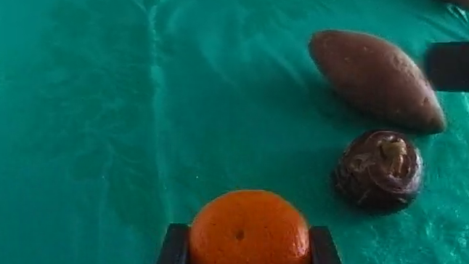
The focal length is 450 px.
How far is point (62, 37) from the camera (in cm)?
24.6
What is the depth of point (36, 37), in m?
0.24
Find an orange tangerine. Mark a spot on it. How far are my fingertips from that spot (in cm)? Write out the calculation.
Where the fingertips would meet: at (245, 240), depth ≈ 13.1 cm
Orange tangerine: at (250, 254), depth ≈ 10.5 cm
Forward = object depth - fingertip depth = 10.5 - 13.1 = -2.6 cm
Right of the fingertips ≈ 0.1 cm
Down from the fingertips ≈ -0.3 cm
Total distance = √(forward² + right² + down²) = √((-2.6)² + 0.1² + (-0.3)²) = 2.6 cm
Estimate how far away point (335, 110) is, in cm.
24.3
